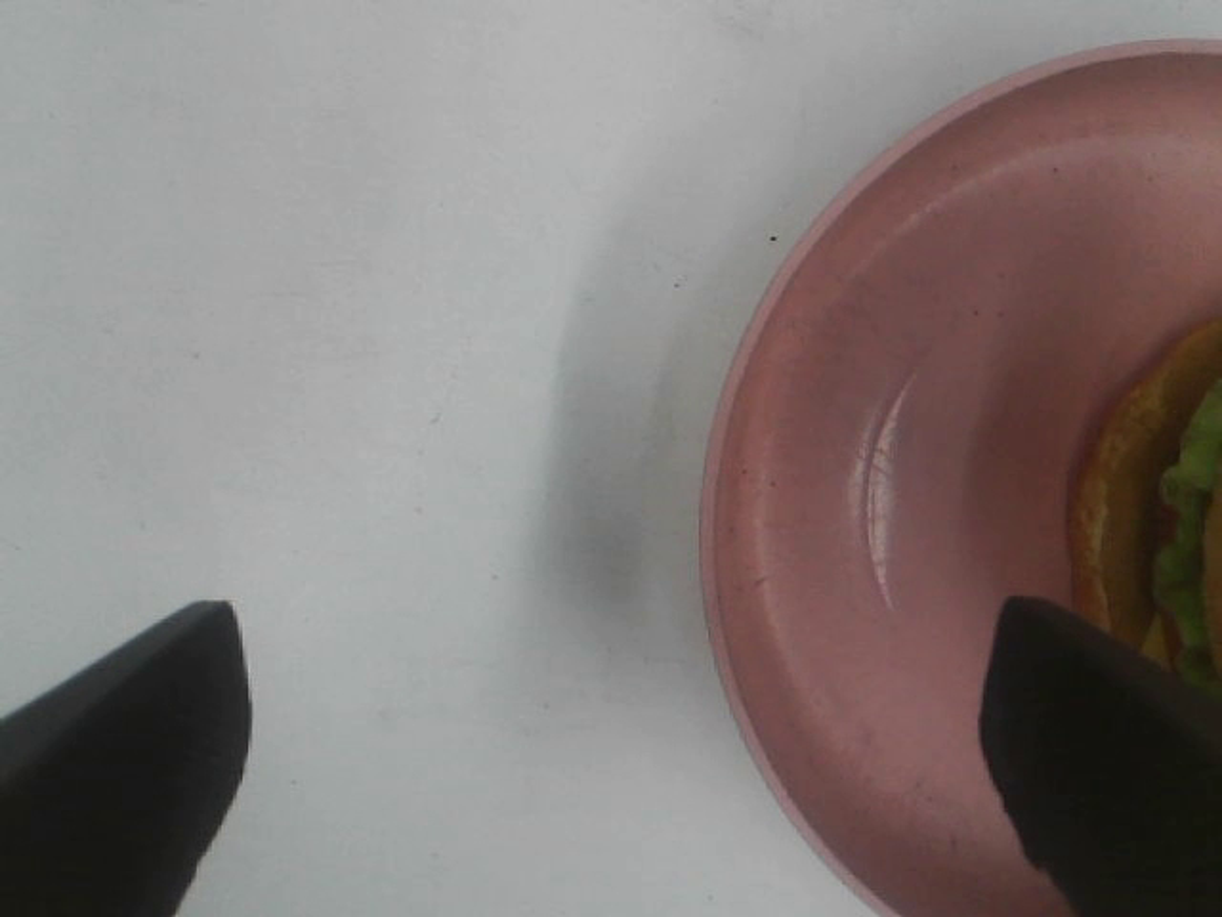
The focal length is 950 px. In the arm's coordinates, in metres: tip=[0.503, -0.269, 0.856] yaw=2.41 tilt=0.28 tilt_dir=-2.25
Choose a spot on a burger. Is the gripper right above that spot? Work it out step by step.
Burger: pixel (1142, 507)
Spot straight below the gripper: (608, 511)
Error right in the picture: about 0.112 m
Error up in the picture: about 0.007 m
Picture right, in the arm's axes = (cos(yaw), sin(yaw)) = (cos(2.41), sin(2.41)) = (-0.744, 0.668)
Picture up, in the arm's axes = (-sin(yaw), cos(yaw)) = (-0.668, -0.744)
Move = error right * picture right + error up * picture up = 0.112 * (-0.744, 0.668) + 0.007 * (-0.668, -0.744) = (-0.088, 0.070) m
Goal = tip + move = (0.503, -0.269) + (-0.088, 0.070) = (0.415, -0.199) m
Length of the move = sqrt((-0.088)^2 + 0.070^2) = 0.112 m
Lined up (within 0.02 m)? 0.112 >= 0.02, so no
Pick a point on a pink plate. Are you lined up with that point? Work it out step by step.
Pink plate: pixel (948, 333)
Spot straight below the gripper: (608, 511)
Error right in the picture: about 0.080 m
Error up in the picture: about 0.044 m
Picture right, in the arm's axes = (cos(yaw), sin(yaw)) = (cos(2.41), sin(2.41)) = (-0.744, 0.668)
Picture up, in the arm's axes = (-sin(yaw), cos(yaw)) = (-0.668, -0.744)
Move = error right * picture right + error up * picture up = 0.080 * (-0.744, 0.668) + 0.044 * (-0.668, -0.744) = (-0.089, 0.021) m
Goal = tip + move = (0.503, -0.269) + (-0.089, 0.021) = (0.414, -0.248) m
Length of the move = sqrt((-0.089)^2 + 0.021^2) = 0.091 m
Lined up (within 0.02 m)? 0.091 >= 0.02, so no
